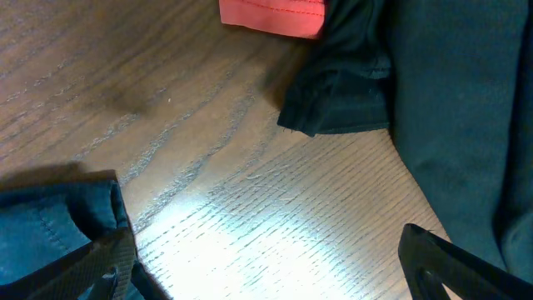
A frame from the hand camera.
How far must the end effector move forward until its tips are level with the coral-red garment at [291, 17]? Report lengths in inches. 3.4in
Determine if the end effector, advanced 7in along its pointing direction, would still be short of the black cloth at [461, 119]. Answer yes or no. No
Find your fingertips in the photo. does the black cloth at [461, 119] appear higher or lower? Higher
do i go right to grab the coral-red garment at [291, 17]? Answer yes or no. Yes
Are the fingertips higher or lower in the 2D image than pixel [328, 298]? Higher
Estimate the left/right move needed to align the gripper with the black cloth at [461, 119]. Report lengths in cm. Right by 12.5cm
